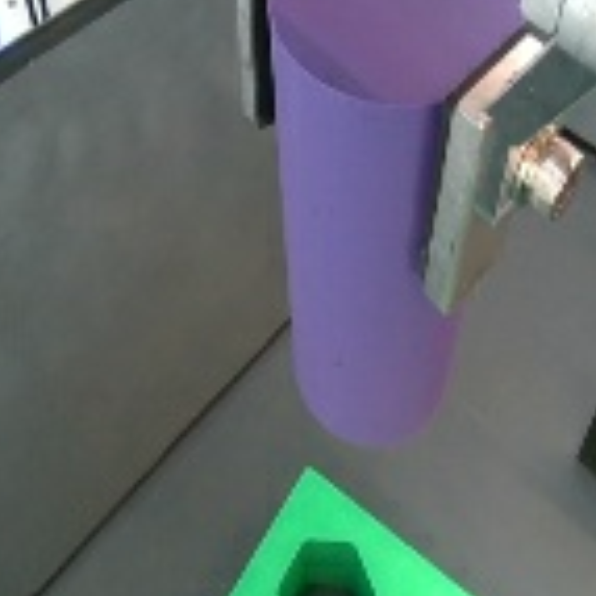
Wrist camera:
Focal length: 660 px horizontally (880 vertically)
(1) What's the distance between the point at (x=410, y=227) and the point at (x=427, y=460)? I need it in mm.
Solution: 333
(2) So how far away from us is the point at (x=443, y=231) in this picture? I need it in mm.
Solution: 127
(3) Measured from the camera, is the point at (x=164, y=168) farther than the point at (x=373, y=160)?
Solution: Yep
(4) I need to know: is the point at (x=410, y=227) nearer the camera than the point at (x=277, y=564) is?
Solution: Yep
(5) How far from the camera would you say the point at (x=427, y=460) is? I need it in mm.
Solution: 446
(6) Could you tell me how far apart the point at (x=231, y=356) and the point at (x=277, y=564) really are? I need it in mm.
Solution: 145
